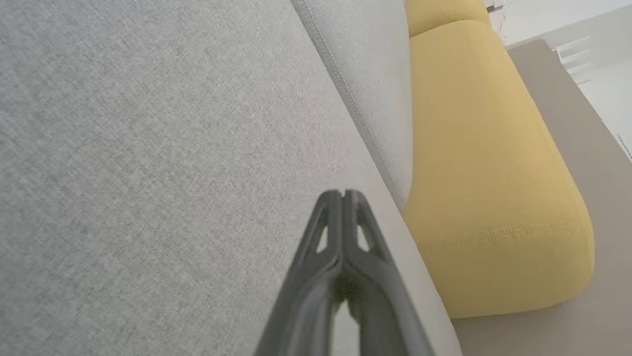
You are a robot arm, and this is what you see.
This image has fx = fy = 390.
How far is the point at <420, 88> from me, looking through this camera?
Around 1.23 m.
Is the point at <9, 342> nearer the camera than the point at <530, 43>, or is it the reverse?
The point at <9, 342>.
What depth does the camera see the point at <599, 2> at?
Around 1.69 m.
